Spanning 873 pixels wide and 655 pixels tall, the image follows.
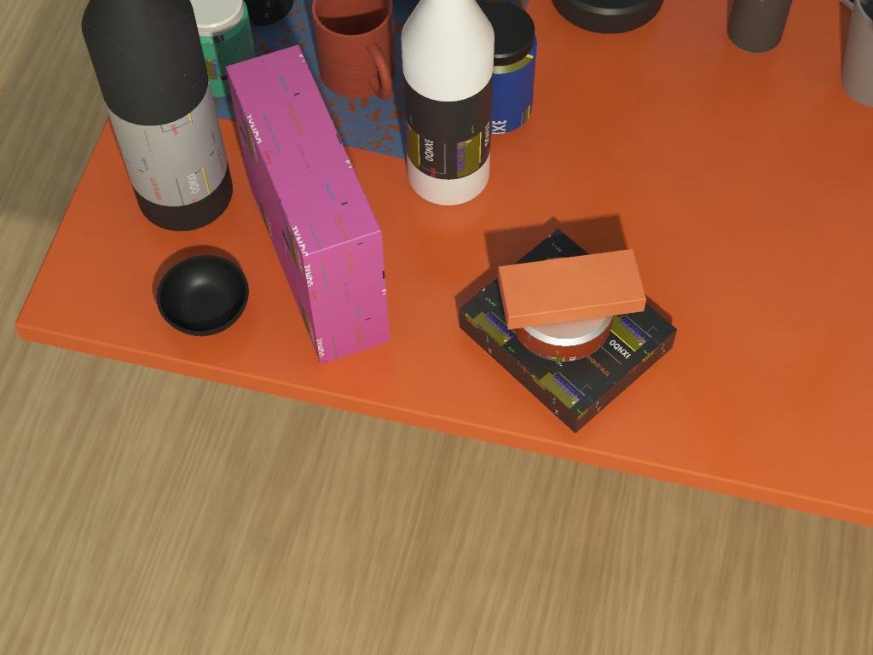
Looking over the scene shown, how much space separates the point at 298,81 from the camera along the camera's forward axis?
118.9 centimetres

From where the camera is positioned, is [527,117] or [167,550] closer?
[527,117]

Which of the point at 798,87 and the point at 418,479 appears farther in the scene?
the point at 418,479

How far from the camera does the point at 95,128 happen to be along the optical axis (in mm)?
2182

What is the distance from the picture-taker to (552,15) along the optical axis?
4.753 ft

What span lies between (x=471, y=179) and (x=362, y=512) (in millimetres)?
683

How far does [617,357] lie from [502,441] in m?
0.120

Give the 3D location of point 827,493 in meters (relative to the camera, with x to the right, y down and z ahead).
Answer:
(0.318, 0.135, 1.192)

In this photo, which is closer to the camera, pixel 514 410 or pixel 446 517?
pixel 514 410

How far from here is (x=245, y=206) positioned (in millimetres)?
1339

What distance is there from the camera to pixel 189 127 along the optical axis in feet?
3.972

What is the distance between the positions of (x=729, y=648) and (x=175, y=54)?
1043 mm

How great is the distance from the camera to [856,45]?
4.376 ft

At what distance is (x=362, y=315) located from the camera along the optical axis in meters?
1.212

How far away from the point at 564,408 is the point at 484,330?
0.096 meters

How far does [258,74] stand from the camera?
1.193 metres

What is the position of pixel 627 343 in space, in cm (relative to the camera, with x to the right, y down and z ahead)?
(16.0, 1.3, 122.5)
